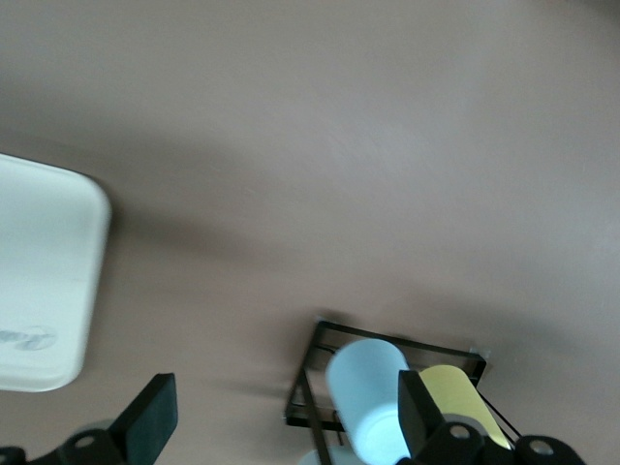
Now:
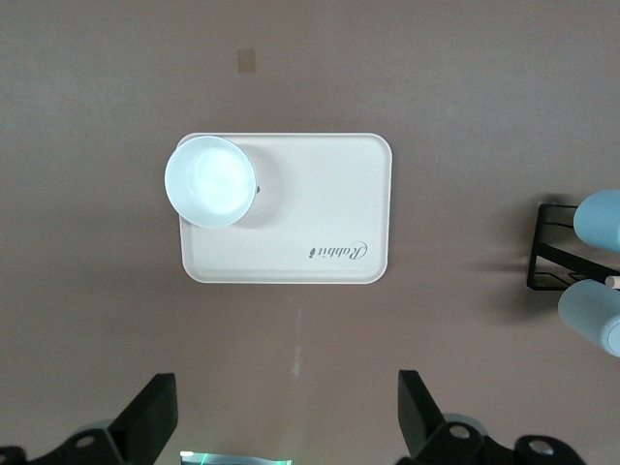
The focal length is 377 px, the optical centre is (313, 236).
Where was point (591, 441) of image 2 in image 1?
out of view
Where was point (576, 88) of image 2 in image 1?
[389, 187]
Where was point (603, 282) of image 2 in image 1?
out of view
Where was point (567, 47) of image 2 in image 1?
[387, 132]
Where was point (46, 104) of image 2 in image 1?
out of view
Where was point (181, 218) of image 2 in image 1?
out of view
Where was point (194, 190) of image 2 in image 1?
out of view
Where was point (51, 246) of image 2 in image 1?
out of view
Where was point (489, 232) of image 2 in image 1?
[246, 344]
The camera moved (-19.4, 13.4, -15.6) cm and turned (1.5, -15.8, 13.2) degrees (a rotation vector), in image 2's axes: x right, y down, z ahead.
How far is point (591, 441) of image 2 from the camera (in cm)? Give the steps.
Same point in image 1: out of view, so can't triangulate
Estimated depth ≈ 63.2 cm
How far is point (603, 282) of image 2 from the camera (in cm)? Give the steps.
Same point in image 1: out of view, so can't triangulate
Estimated depth ≈ 41.9 cm
